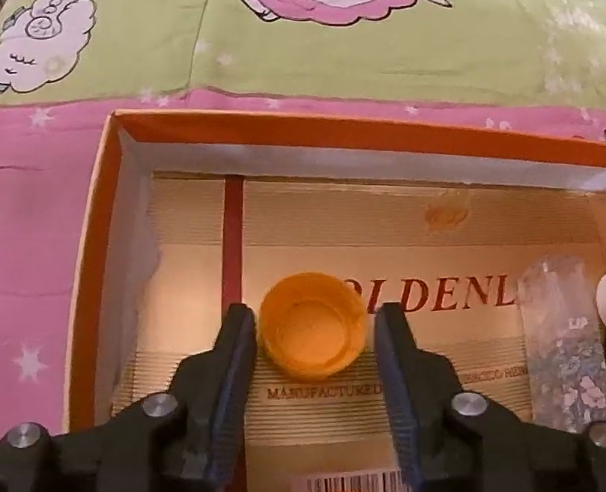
- the orange-rimmed box near (419, 142) camera distance (metres): 0.141
- the orange cap near (314, 325) camera distance (metres): 0.130
- the surface at (420, 81) camera distance (metres): 0.188
- the surface at (516, 181) camera distance (metres): 0.161
- the cartoon-sheep cloth near (323, 34) camera distance (metres): 0.192
- the surface at (162, 206) camera distance (metres): 0.144
- the surface at (407, 243) camera distance (metres): 0.150
- camera-to-surface at (100, 430) distance (metres): 0.079
